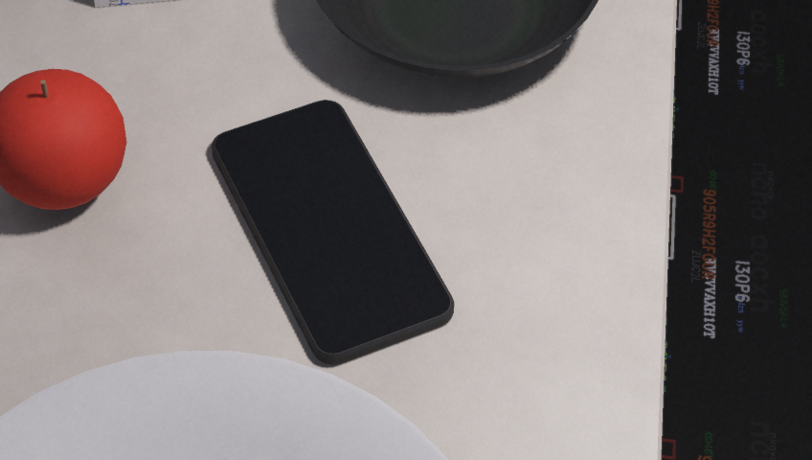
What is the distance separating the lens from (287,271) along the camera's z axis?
2.868 ft

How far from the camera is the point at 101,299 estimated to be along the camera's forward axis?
0.872m

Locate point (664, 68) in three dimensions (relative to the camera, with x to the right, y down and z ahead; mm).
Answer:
(138, -87, 971)

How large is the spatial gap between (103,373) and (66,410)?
2.4 centimetres

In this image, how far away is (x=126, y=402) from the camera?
81.6cm

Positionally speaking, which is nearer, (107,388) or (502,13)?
(107,388)

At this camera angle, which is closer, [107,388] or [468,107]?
[107,388]

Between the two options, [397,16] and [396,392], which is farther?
[397,16]

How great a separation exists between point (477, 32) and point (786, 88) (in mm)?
1001

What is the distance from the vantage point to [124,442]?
0.812m

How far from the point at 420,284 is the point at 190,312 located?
11.2cm

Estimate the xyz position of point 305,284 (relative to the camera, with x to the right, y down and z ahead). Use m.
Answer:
(-0.048, 0.026, 0.870)

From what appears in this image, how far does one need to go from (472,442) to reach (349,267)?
109 millimetres

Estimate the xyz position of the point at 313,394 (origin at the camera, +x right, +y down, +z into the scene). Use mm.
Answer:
(-42, 74, 817)

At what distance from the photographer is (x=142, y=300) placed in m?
0.872

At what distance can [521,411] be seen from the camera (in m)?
0.839

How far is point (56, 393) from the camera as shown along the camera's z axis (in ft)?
2.660

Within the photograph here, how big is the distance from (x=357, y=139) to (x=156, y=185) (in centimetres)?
10.5

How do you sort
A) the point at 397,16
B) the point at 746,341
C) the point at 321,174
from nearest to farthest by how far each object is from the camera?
the point at 321,174 → the point at 397,16 → the point at 746,341

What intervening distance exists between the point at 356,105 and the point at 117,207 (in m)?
0.138

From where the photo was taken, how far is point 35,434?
803mm

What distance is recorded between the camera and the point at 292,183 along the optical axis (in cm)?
90.7

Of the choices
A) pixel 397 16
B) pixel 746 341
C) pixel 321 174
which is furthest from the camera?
pixel 746 341
